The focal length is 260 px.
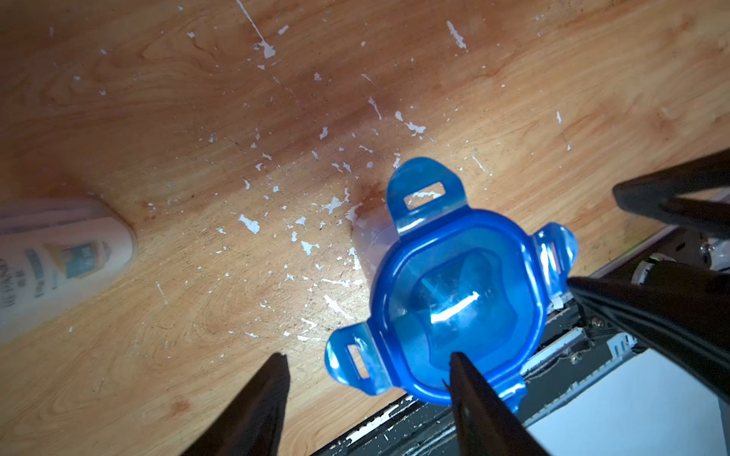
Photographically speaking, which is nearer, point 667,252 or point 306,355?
point 306,355

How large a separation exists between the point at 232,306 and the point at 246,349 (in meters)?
0.041

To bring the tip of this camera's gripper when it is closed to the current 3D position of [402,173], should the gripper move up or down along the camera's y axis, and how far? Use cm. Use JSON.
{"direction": "up", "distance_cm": 6.9}

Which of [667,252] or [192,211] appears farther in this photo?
[667,252]

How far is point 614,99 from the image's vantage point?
28.6cm

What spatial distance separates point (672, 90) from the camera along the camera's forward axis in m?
0.300

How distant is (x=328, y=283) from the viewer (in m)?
0.251

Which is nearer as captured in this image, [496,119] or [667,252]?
[496,119]

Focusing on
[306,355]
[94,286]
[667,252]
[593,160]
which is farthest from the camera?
[667,252]

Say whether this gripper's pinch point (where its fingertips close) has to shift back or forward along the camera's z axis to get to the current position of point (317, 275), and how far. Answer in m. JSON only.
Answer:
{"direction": "forward", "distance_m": 0.153}

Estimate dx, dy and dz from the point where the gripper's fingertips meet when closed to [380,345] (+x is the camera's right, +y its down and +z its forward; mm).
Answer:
(5, -1, 12)

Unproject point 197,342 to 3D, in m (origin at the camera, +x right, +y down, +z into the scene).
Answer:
(-0.157, 0.105, 0.235)

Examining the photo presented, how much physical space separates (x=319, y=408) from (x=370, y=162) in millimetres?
241

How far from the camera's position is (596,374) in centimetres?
33.2

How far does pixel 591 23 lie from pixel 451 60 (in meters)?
0.165

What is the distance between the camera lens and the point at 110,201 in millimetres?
208

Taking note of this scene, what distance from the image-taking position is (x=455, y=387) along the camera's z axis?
0.288ft

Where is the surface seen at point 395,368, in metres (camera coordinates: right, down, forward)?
(0.011, 0.058, 0.108)

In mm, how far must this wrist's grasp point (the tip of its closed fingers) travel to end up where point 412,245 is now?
45

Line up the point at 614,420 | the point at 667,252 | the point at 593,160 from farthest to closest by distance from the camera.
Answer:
1. the point at 614,420
2. the point at 667,252
3. the point at 593,160

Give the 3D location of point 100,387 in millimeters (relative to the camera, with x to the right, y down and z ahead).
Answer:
(-235, 137, 224)

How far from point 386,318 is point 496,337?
5.4cm

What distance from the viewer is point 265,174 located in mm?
228

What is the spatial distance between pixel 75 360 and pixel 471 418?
1.049ft

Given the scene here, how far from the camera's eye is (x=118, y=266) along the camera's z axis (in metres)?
0.202

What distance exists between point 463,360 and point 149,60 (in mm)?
286

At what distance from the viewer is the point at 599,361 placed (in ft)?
1.083
